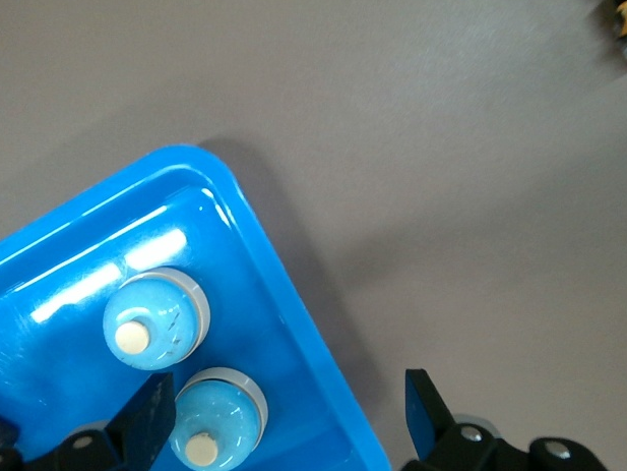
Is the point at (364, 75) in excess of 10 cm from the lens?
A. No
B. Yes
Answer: B
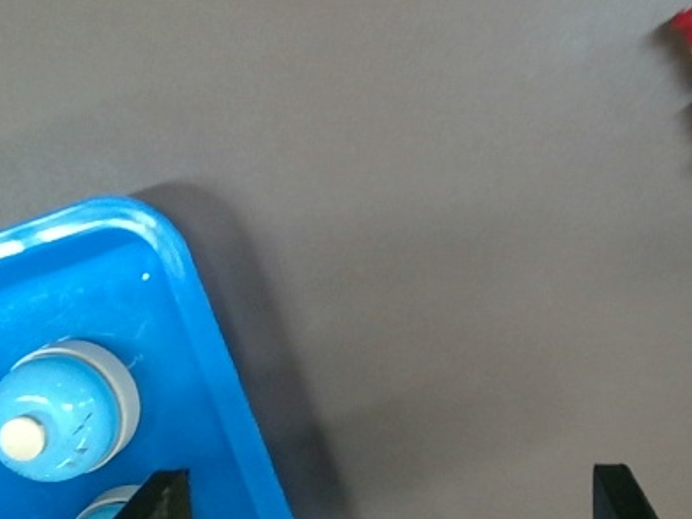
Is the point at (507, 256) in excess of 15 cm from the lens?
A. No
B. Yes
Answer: B
